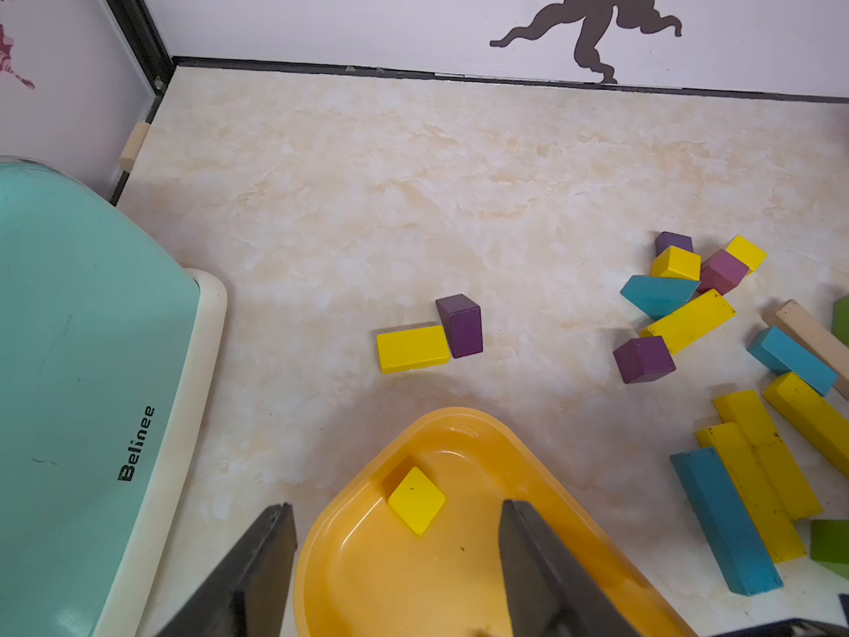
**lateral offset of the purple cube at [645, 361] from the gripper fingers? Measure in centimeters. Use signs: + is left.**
-20.9

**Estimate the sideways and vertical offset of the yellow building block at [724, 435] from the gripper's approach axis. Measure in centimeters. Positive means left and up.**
(-26.7, -13.3)

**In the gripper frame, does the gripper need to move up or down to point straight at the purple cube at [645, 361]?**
down

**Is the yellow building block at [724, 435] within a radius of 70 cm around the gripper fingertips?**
yes

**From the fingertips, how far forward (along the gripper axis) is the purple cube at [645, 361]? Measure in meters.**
0.200

